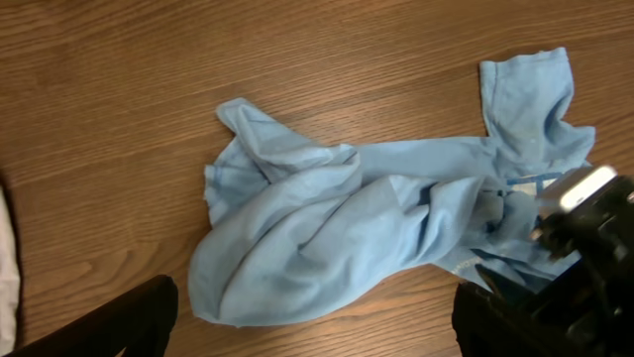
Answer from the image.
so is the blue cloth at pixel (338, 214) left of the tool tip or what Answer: Nope
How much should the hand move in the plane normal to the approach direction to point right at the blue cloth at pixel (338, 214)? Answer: Right 1.9 cm and down 9.1 cm
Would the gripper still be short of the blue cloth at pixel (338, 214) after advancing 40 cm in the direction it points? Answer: Nope
